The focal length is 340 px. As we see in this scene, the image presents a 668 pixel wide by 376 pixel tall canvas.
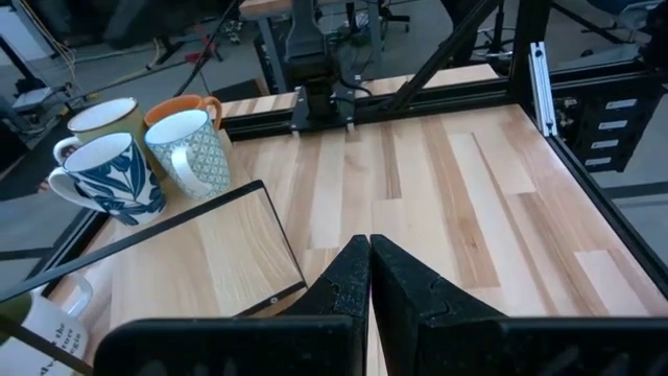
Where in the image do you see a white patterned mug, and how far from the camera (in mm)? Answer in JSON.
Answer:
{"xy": [193, 155], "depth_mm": 421}

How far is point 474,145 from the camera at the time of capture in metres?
0.535

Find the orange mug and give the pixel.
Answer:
(184, 108)

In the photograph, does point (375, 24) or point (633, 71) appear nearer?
point (633, 71)

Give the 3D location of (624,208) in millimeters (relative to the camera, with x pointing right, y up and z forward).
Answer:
(1097, -61, 1277)

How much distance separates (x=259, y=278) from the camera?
36.1 cm

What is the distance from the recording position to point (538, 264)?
0.361m

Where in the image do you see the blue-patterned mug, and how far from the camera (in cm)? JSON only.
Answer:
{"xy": [104, 179], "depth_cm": 40.1}

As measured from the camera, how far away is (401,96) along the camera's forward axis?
61.9 centimetres

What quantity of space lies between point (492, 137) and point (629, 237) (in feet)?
0.775

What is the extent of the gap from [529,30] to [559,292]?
403 mm

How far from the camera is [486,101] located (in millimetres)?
606

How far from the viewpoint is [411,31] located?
3234 millimetres

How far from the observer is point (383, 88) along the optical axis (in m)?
0.718

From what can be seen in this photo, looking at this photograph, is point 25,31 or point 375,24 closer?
point 375,24

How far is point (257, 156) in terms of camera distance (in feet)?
2.071

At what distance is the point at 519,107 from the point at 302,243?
45.1 centimetres

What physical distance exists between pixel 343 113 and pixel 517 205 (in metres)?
0.343

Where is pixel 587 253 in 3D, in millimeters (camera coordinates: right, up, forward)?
(269, -66, 360)

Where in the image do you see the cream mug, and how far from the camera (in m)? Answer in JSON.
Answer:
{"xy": [104, 115], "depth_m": 0.473}

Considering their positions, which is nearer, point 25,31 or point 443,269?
point 443,269
